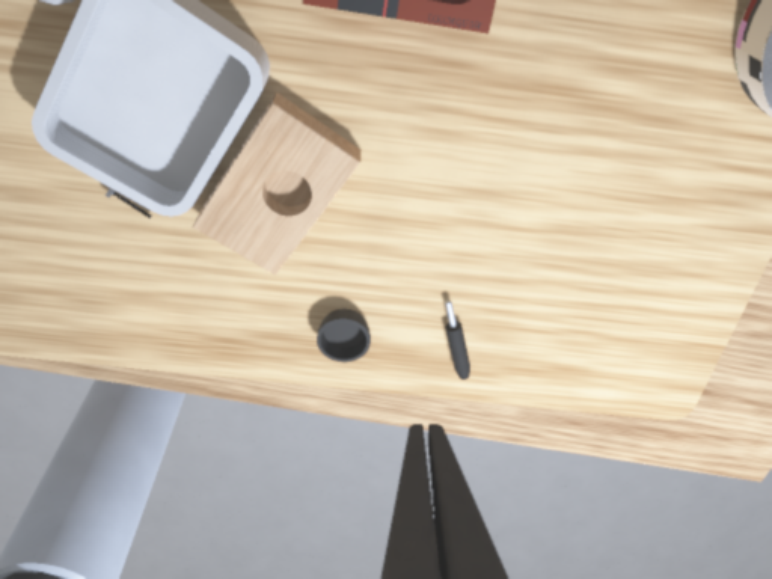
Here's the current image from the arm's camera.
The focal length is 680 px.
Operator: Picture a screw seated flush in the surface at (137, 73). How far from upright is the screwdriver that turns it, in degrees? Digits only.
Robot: 0
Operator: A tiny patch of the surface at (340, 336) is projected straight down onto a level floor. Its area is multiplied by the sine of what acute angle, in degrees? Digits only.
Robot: 89
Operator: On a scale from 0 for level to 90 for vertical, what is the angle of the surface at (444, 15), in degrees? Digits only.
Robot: 0
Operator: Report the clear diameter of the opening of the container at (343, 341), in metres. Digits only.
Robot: 0.03
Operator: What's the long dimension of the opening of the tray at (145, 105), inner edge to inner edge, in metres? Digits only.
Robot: 0.08
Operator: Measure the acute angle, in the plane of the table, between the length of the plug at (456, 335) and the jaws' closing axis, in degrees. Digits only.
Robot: 77
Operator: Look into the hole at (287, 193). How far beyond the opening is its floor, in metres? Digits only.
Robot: 0.01
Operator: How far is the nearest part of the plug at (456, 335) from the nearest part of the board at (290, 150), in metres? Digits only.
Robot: 0.09
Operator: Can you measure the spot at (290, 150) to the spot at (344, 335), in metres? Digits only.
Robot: 0.12
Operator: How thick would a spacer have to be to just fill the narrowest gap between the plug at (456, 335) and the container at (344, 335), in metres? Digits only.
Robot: 0.04
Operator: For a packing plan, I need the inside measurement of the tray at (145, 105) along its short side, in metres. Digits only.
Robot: 0.07
